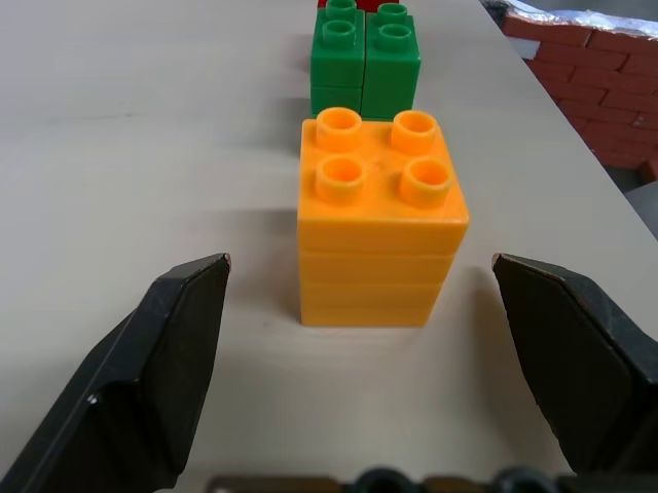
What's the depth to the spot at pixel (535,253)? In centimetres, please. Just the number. 10.9
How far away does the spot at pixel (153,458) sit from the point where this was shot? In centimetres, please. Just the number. 6.5
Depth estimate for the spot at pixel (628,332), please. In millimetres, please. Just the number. 63
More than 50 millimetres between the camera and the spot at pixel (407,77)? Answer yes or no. yes
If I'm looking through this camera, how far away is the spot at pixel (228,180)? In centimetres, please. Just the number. 12.3
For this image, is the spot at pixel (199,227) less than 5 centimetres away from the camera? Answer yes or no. no
